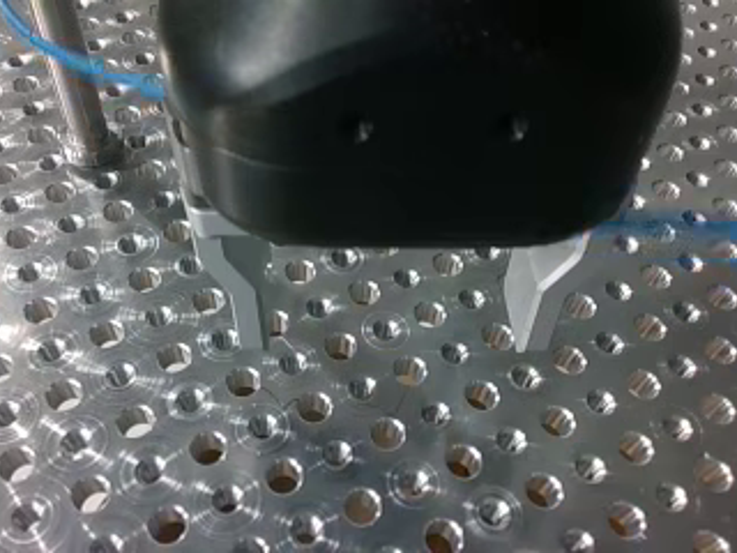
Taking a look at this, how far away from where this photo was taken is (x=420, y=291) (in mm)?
206

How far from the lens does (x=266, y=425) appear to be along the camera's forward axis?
6.94 inches

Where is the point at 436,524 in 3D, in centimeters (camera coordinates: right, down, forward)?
(1.6, 5.9, 16.5)

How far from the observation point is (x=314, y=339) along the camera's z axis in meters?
0.192

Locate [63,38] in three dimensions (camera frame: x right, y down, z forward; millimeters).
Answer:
(-84, -65, 192)

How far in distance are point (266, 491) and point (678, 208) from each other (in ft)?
0.536

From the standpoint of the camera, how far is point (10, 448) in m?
0.166

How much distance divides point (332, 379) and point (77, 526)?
0.231 feet

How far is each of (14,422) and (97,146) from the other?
3.66 inches

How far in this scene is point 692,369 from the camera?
19.8 cm

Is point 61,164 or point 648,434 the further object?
point 61,164

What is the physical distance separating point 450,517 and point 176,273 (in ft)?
0.335

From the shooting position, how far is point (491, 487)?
171 millimetres

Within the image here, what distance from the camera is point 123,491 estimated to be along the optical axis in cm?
16.2

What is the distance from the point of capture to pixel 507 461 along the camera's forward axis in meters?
0.176

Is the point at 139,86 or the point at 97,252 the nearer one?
the point at 97,252

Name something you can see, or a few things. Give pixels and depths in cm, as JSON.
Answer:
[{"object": "upright post", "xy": [70, 79], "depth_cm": 20.1}]
